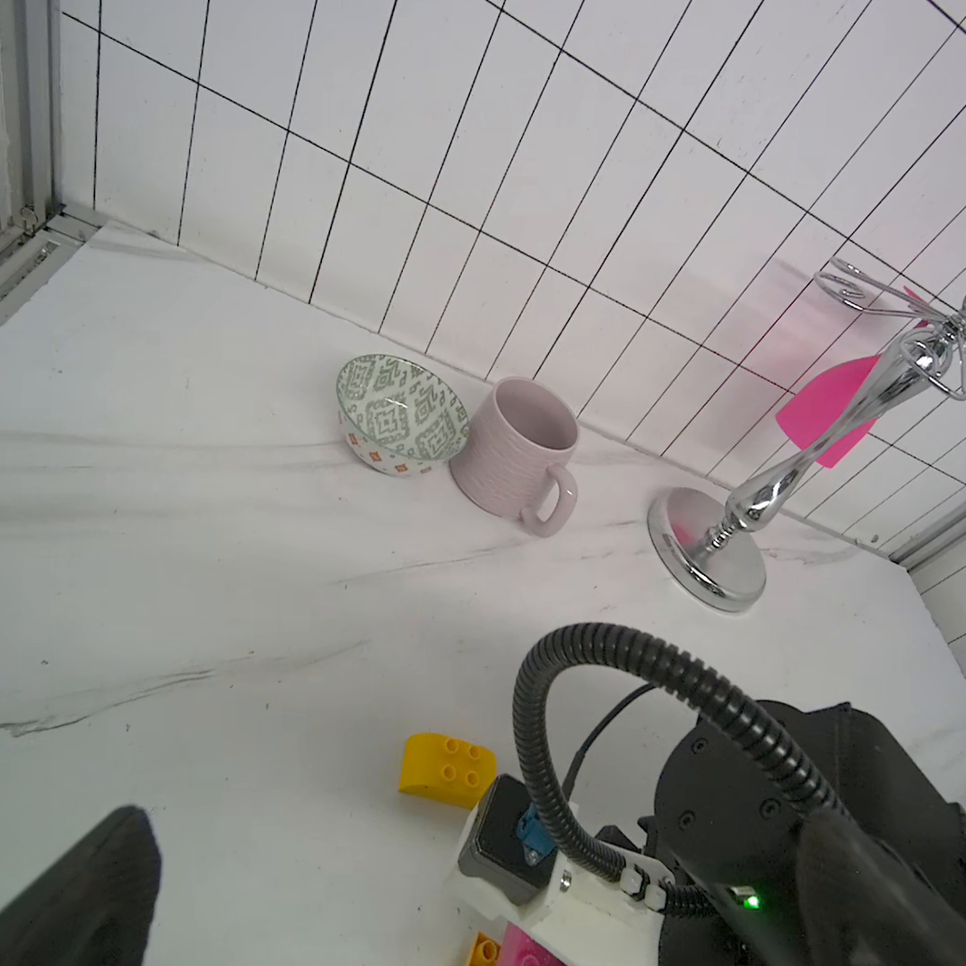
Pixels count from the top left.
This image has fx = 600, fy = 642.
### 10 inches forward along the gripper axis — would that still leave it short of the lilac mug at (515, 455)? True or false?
True

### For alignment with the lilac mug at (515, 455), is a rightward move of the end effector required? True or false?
True

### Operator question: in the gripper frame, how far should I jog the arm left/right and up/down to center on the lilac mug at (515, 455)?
1.1 inches right; 4.4 inches down

